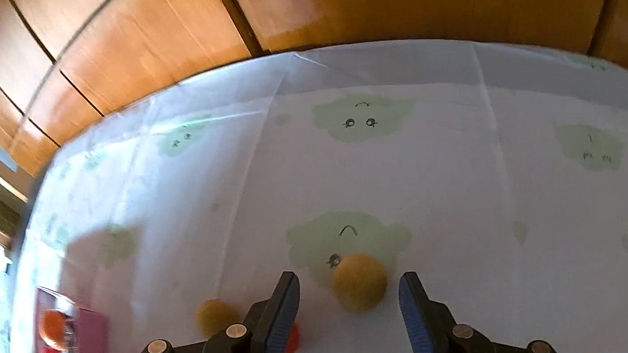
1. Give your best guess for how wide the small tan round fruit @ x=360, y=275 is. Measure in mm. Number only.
25
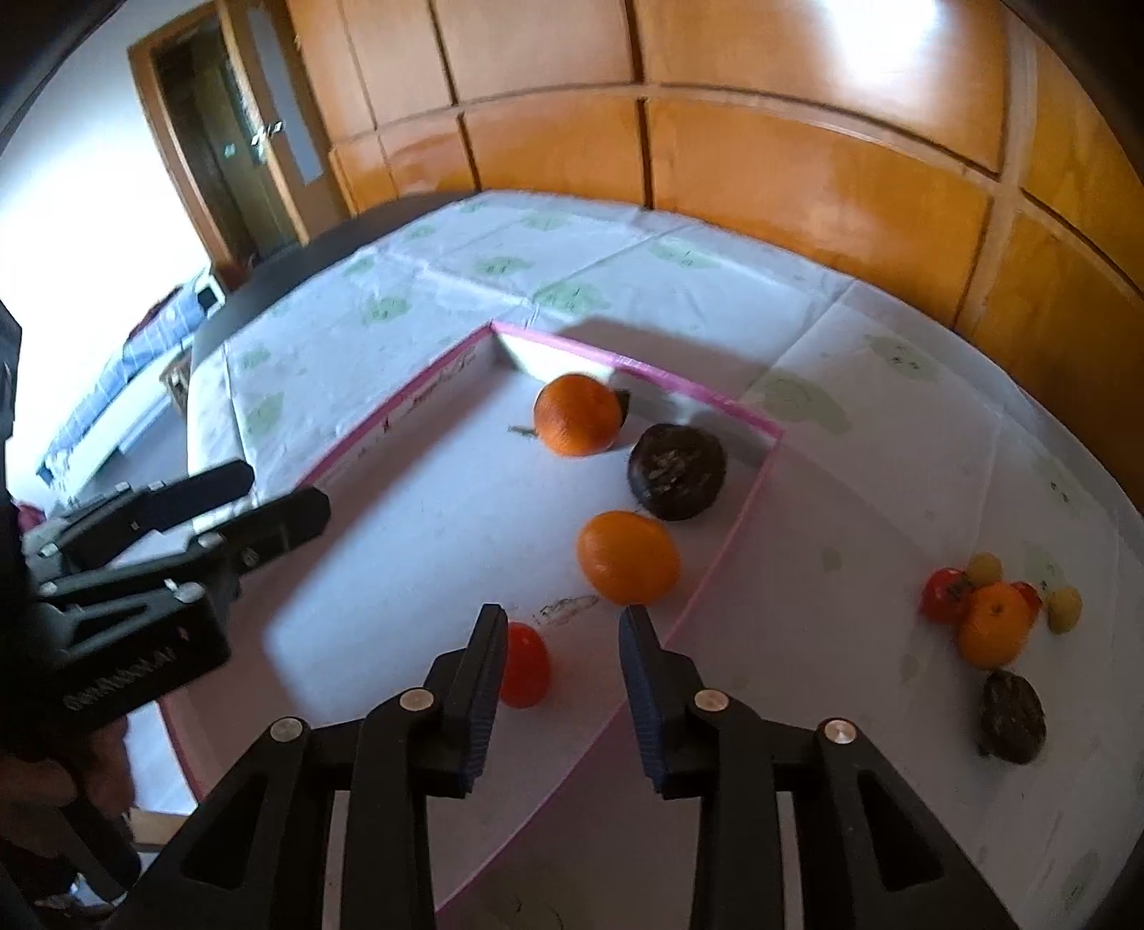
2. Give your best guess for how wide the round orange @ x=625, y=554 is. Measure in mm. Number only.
34
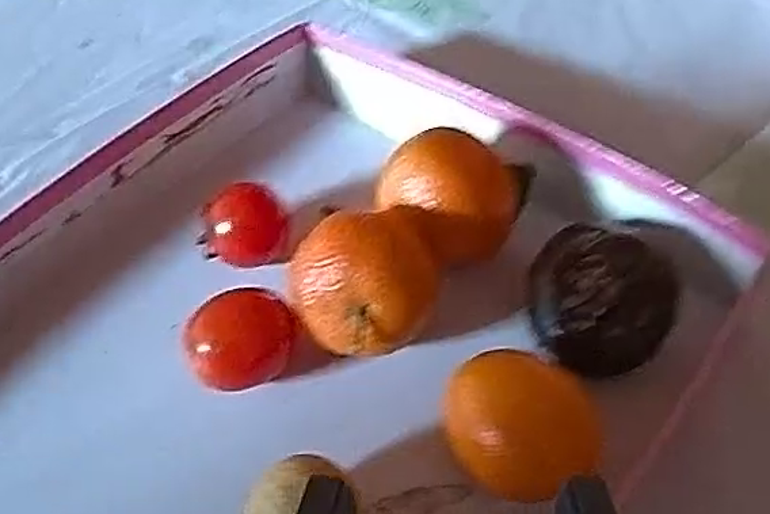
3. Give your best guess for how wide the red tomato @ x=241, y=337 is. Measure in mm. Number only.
30
